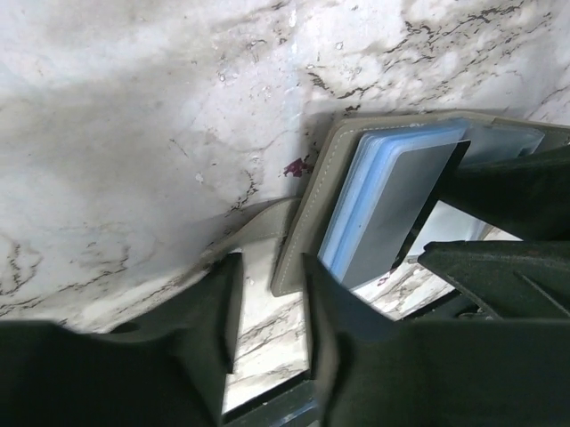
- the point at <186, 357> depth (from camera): 6.1cm
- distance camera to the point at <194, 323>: 7.6cm
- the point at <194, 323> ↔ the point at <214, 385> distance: 2.0cm
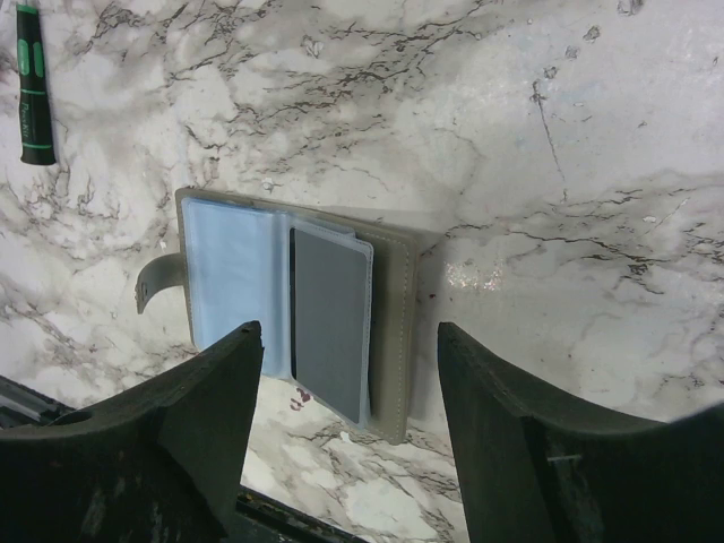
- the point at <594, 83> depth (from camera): 14.8cm
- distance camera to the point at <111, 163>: 28.6cm
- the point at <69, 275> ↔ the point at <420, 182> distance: 31.2cm
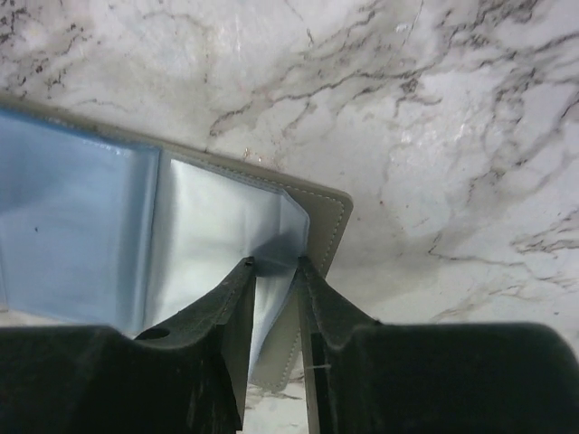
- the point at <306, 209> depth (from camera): 14.2cm
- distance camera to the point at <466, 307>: 15.6cm
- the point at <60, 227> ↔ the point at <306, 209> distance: 10.2cm
